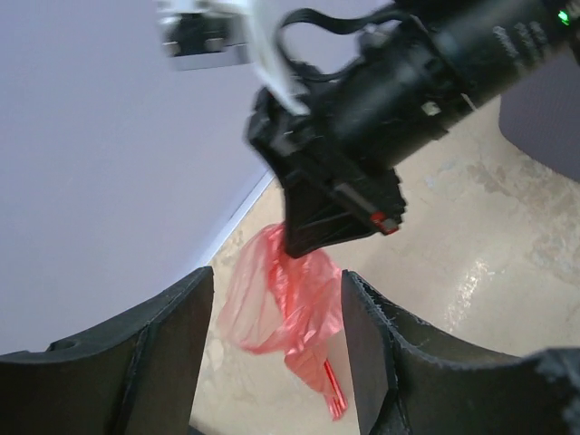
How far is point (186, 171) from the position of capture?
21.30 inches

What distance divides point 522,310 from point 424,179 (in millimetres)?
223

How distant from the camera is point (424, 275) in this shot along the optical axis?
1.530 ft

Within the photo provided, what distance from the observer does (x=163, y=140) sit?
0.492 meters

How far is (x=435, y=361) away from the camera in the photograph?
2.43 inches

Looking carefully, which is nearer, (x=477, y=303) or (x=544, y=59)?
(x=544, y=59)

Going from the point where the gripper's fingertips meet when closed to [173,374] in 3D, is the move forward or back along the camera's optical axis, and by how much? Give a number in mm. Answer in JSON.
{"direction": "back", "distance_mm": 48}

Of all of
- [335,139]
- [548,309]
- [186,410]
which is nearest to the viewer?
[186,410]

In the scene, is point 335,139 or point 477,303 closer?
point 335,139

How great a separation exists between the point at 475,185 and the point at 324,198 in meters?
0.377

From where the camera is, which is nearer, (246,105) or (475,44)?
(475,44)

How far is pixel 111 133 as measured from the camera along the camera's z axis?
43.6cm

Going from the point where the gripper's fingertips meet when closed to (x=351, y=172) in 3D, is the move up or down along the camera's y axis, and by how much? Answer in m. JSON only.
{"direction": "up", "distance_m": 0.048}

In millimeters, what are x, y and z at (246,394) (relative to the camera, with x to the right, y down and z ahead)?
(-66, 230, 463)

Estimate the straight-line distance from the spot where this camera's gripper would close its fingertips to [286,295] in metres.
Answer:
0.109

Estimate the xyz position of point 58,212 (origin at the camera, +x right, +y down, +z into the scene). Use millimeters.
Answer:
(-287, -10, 423)

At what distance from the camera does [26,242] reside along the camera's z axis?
409 mm

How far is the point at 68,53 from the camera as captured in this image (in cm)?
37.1

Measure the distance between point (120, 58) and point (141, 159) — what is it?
0.127 m

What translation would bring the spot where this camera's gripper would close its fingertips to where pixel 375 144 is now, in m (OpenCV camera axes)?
(0.047, -0.061, 0.024)

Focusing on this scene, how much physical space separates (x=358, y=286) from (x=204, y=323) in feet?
0.197

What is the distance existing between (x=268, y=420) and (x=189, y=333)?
38.7cm

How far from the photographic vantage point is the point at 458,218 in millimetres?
491

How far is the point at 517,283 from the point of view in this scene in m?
0.426

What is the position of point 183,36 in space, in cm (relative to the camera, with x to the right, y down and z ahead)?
(-4.8, -7.8, 14.9)

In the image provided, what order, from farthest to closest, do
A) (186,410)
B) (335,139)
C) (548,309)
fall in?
1. (548,309)
2. (335,139)
3. (186,410)

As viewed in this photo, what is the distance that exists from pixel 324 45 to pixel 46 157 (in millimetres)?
514
